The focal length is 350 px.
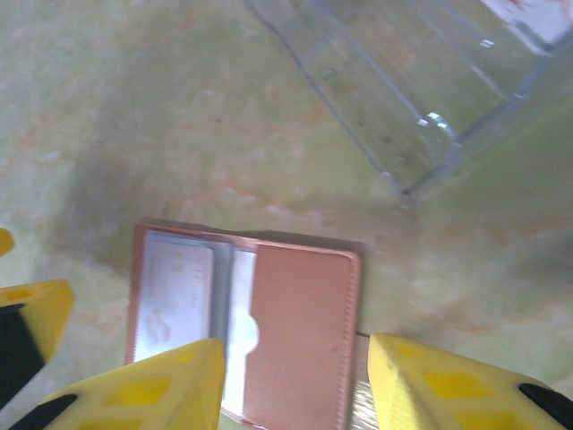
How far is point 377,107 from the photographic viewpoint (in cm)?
17.5

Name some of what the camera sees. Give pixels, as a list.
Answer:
- clear ribbed strip (402,99)

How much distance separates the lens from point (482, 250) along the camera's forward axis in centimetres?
15.0

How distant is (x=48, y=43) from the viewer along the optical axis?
314 mm

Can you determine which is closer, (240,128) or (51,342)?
(51,342)

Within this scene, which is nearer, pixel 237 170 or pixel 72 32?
pixel 237 170

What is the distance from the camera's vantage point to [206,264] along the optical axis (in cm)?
21.1

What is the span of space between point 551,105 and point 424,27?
0.219ft

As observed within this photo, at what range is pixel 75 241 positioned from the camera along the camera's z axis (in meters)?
0.28

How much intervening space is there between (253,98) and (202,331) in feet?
0.47

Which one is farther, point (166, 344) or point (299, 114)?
point (166, 344)

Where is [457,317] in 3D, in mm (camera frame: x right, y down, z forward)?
(75, 45, 153)

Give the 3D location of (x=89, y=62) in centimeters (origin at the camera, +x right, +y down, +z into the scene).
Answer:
(-16.4, -12.7, 28.5)

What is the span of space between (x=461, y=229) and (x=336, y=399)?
0.342ft

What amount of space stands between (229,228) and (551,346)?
0.17 meters

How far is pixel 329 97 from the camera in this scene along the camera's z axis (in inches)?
7.35

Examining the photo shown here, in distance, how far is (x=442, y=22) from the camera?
0.532 feet

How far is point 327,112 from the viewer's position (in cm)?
18.7
